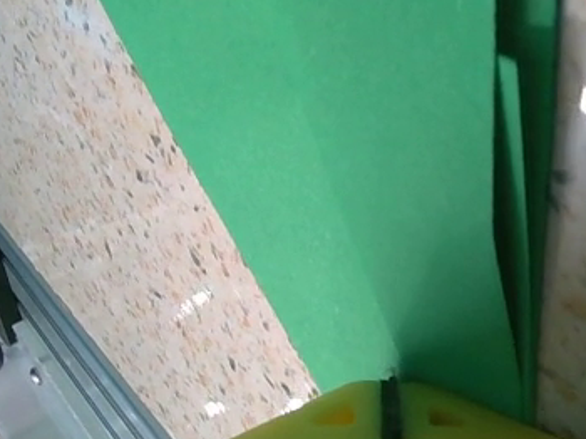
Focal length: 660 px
Order point (54, 242) and point (454, 413) by distance to the camera: which is closest?
Point (454, 413) is closest.

Depth reading at point (99, 287)?
Estimated at 21.6 centimeters.

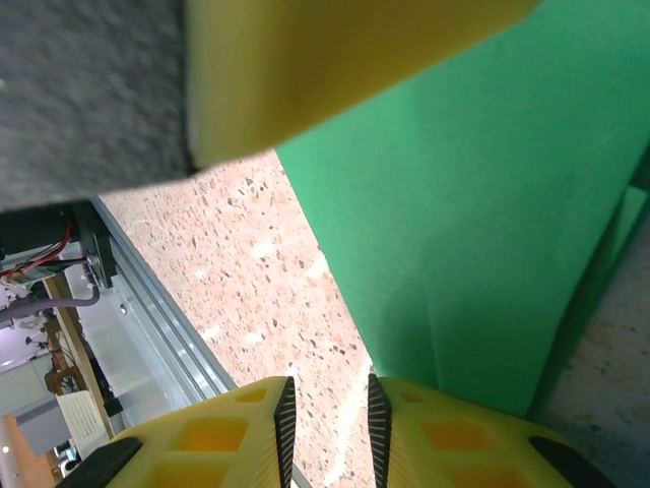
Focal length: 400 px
Order point (170, 259) and point (34, 241) by distance to the camera: which is closest?
Point (170, 259) is closest.

Depth reading at point (399, 235)?
Estimated at 8.2 centimeters.

